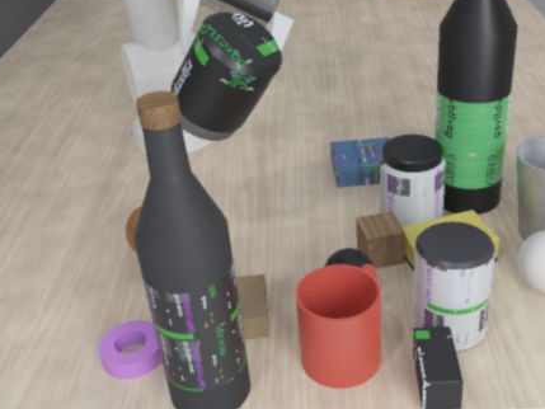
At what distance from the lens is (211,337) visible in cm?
59.5

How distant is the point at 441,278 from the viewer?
63.8 centimetres

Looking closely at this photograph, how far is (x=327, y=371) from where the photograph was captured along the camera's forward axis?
0.654 meters

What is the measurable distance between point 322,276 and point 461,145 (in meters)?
0.269

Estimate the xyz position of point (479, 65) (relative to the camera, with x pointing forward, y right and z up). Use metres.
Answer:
(0.767, 0.230, 0.155)

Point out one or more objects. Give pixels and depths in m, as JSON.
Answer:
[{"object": "mug", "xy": [339, 341], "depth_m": 0.629}, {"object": "box", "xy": [437, 370], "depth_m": 0.619}]

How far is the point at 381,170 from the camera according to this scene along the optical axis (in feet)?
2.687

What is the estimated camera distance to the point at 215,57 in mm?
650

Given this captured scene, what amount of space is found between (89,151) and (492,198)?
611mm

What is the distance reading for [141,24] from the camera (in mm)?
1005

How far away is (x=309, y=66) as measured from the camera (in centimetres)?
132.6

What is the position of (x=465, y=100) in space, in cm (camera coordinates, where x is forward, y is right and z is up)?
(79.5, 22.2, 11.9)

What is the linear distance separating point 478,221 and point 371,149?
22.6 centimetres

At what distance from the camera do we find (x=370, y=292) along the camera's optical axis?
67.3 cm

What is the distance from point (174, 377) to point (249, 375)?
0.080 meters
